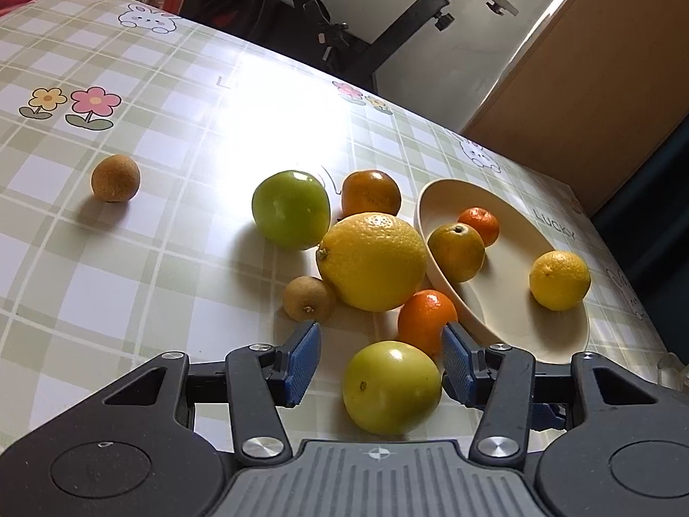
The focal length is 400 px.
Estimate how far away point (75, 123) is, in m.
0.202
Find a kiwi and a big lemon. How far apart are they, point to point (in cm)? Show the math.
Kiwi: at (309, 299), depth ≈ 19.5 cm
Big lemon: at (372, 256), depth ≈ 20.5 cm
Offset across the image ≈ 3.7 cm
Depth offset = 20.5 - 19.5 = 1.0 cm
Distance = √(offset across the image² + depth offset²) = √(3.7² + 1.0²) = 3.8 cm
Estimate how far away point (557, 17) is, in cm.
56.5
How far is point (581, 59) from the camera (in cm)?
58.9
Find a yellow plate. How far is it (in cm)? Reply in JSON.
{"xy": [496, 307], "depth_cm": 30.5}
